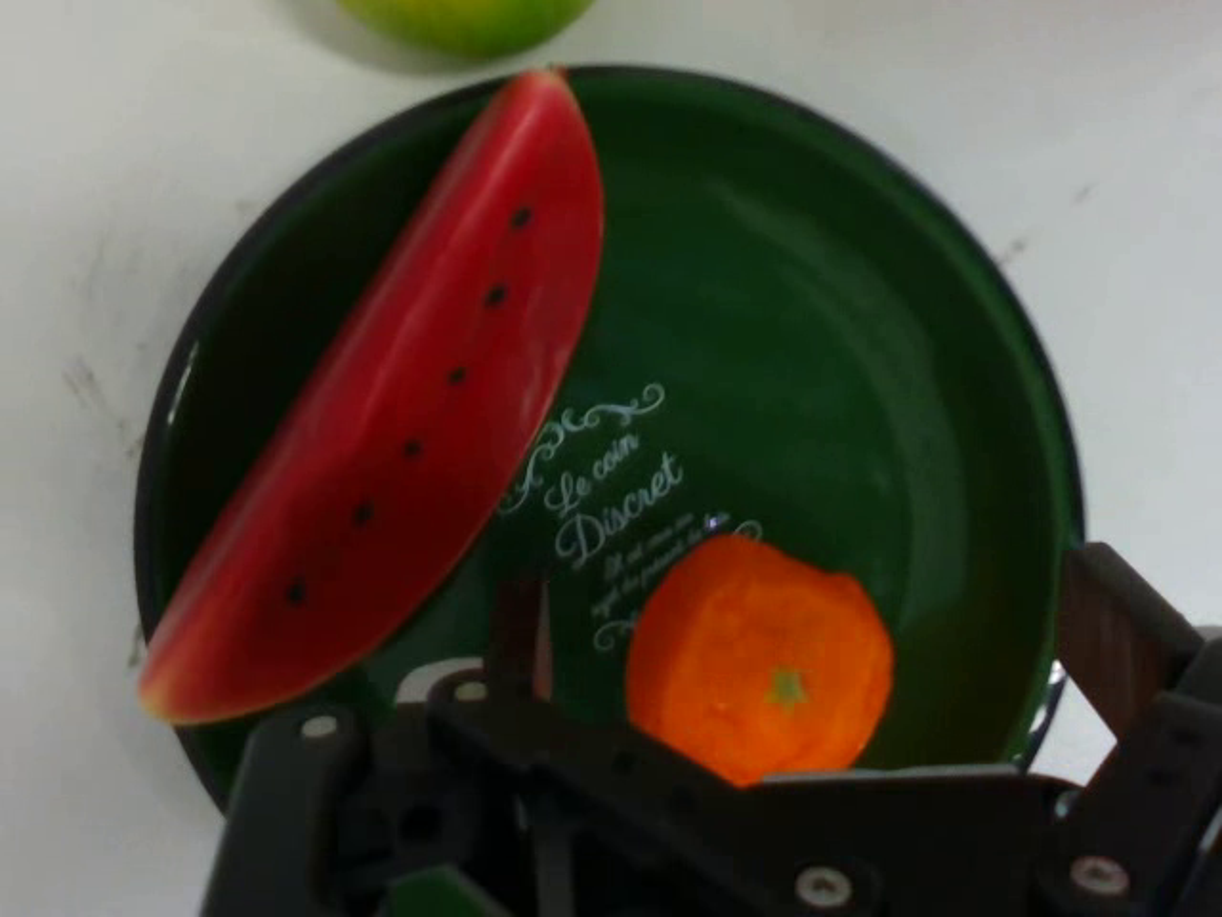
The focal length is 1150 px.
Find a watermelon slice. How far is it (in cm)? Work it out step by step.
Pixel: (392, 461)
Edges: (224, 719), (593, 145)
Apparent size = √((593 − 224)² + (719 − 145)²) = 682 px
Real size ≈ 14.4 cm
Depth = focal length × real size / apparent size = 1150 × 14.4 / 682 = 24.3 cm
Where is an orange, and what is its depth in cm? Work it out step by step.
Pixel: (762, 660)
Edges: (638, 619), (883, 715)
Apparent size = √((883 − 638)² + (715 − 619)²) = 263 px
Real size ≈ 5.9 cm
Depth = focal length × real size / apparent size = 1150 × 5.9 / 263 = 25.8 cm
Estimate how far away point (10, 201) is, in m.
0.314
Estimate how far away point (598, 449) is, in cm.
29.9
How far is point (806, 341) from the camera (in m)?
0.294
